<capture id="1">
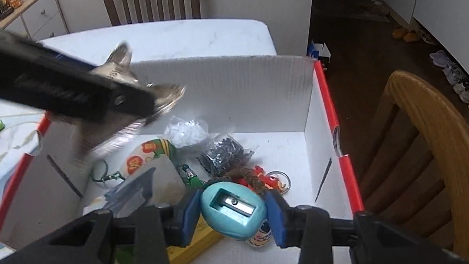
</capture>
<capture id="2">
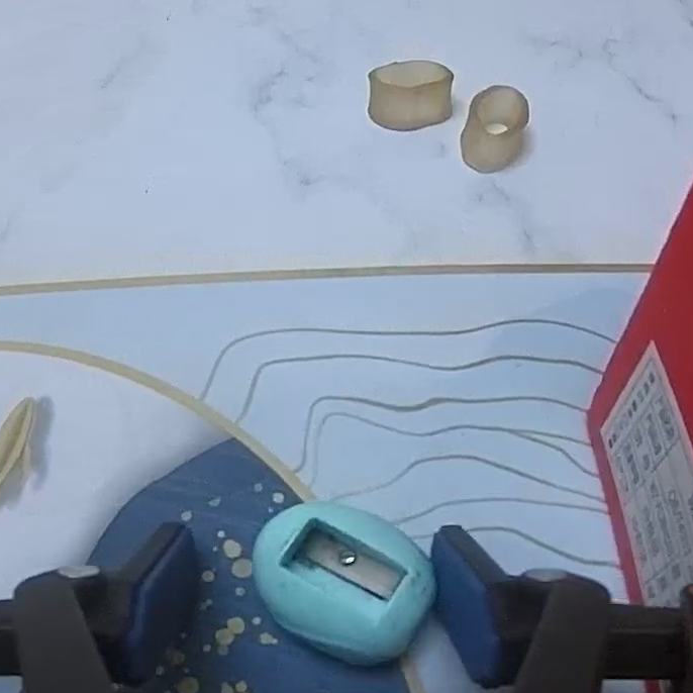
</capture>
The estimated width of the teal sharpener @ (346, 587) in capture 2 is four centimetres.
